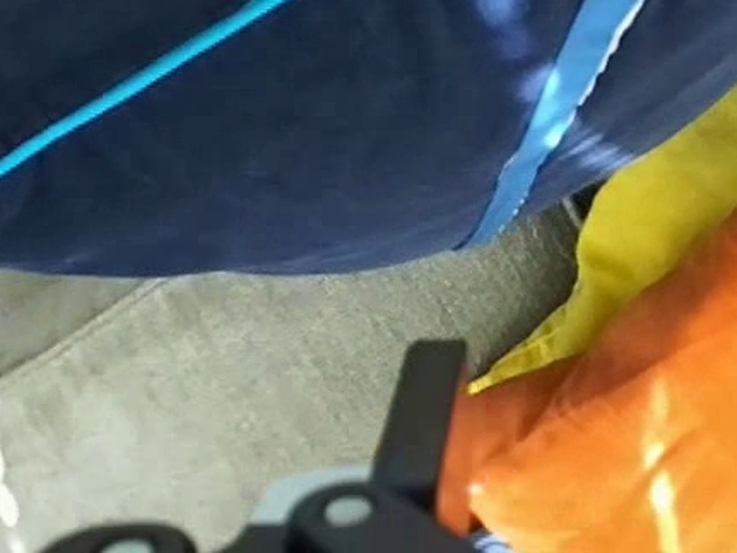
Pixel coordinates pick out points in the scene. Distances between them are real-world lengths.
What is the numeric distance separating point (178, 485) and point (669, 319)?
40.8 cm

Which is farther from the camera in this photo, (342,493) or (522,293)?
(522,293)

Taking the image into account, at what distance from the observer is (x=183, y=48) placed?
351mm

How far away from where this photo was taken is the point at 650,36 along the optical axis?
38.1 cm

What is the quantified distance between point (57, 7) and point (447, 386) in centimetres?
24.9

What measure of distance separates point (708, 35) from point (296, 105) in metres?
0.136

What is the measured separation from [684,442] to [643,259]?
0.138m

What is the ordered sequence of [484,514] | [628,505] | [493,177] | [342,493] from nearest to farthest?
[342,493]
[493,177]
[628,505]
[484,514]

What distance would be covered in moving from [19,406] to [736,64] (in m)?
0.568

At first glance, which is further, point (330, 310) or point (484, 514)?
point (330, 310)

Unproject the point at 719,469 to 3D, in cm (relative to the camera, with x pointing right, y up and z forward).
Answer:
(14.5, -8.0, 50.7)

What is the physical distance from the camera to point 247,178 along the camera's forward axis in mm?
379

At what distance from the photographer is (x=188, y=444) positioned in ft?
2.699

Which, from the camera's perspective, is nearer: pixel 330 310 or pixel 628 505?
pixel 628 505

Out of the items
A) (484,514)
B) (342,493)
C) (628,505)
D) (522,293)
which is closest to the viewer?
(342,493)

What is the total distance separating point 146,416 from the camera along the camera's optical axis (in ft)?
2.710

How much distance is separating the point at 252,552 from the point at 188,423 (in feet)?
2.315

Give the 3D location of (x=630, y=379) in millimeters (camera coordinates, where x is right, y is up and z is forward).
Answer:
(113, -45, 532)

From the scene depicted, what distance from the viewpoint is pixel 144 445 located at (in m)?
0.834

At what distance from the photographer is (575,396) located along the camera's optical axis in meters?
0.558

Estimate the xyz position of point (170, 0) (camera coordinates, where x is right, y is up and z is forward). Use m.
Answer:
(-0.053, 0.075, 0.352)

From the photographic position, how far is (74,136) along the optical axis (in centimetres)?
36.0

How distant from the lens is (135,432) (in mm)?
832
